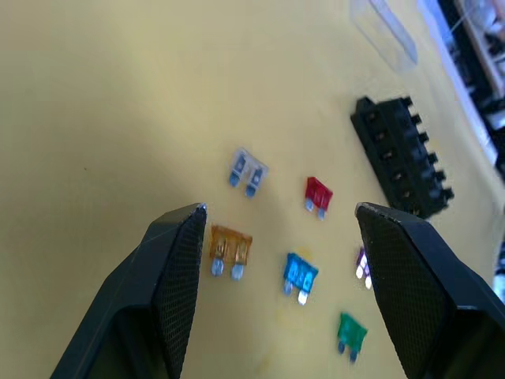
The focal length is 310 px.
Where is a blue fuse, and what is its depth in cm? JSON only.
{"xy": [301, 274], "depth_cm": 14.7}
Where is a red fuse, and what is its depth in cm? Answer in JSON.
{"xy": [318, 195], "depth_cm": 17.3}
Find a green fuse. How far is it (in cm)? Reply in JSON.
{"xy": [351, 335], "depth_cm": 15.8}
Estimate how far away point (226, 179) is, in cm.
13.7
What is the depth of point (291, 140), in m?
0.177
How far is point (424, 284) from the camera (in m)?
0.063
